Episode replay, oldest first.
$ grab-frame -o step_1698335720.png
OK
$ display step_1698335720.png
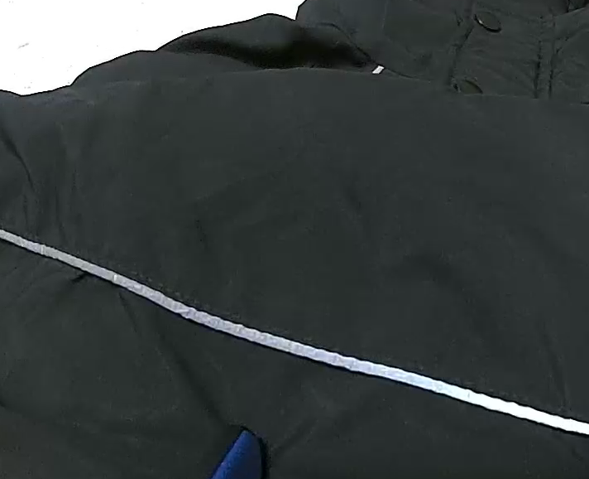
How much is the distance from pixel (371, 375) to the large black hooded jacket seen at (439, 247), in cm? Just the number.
3.6
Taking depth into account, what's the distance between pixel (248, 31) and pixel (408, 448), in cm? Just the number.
22.1
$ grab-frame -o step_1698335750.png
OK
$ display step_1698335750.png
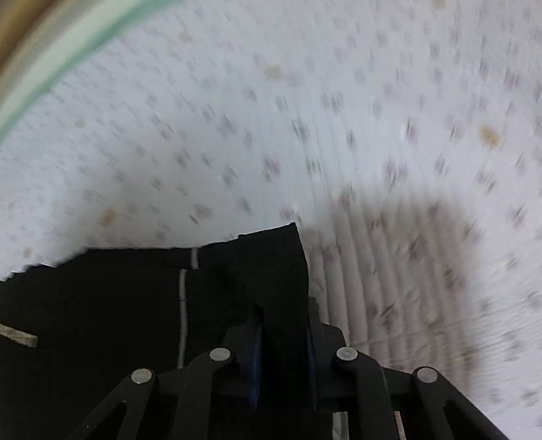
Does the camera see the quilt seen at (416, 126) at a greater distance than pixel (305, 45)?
no
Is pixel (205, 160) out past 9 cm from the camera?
yes
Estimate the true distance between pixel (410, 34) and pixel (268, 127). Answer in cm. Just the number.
17.4
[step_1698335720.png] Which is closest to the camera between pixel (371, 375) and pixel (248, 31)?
pixel (371, 375)
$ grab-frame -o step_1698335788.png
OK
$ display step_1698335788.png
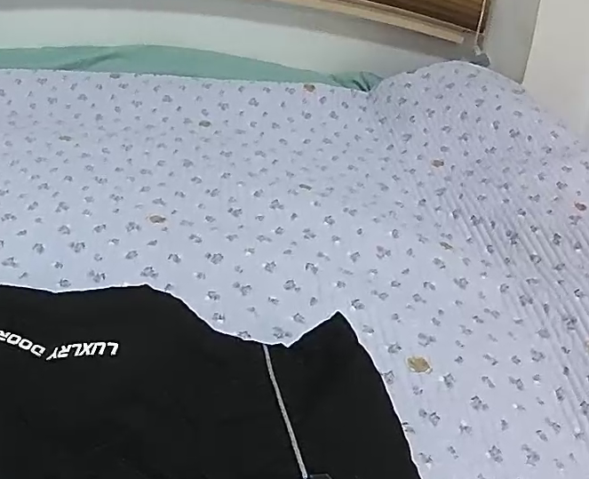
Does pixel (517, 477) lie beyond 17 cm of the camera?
yes
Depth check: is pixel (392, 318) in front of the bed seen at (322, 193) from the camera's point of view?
yes
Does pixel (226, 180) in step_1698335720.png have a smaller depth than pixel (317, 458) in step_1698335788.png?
yes
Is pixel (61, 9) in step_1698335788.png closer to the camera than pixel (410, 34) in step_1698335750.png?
no
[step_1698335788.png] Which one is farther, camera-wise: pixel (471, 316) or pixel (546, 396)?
pixel (471, 316)
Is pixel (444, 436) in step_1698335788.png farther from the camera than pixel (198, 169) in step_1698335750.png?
yes
